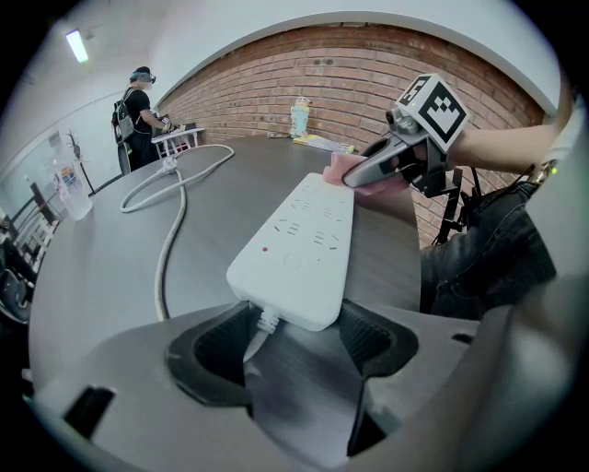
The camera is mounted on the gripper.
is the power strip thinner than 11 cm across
Yep
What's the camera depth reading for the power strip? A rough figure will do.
Around 10 cm
